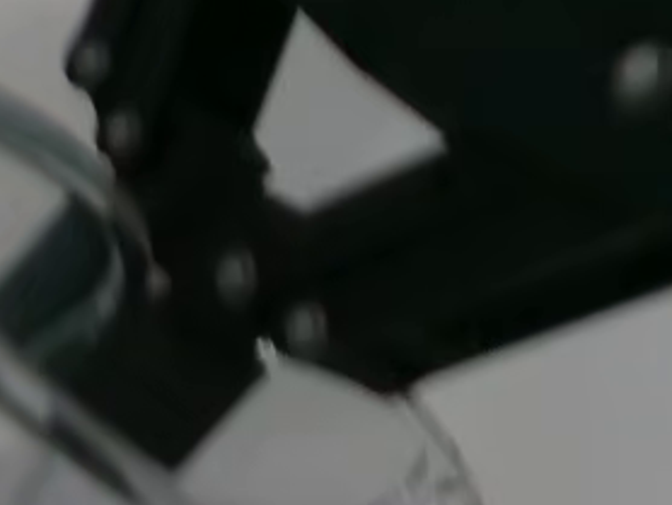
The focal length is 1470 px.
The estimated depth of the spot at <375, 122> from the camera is 56.9cm.
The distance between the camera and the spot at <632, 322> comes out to 52.5cm.
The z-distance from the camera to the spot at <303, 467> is 42.8cm.
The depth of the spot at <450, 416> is 46.3cm.
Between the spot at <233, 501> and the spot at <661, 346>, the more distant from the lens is the spot at <661, 346>.
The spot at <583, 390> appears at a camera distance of 49.1cm.
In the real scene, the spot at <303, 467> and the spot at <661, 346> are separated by 15.3cm, point to point.
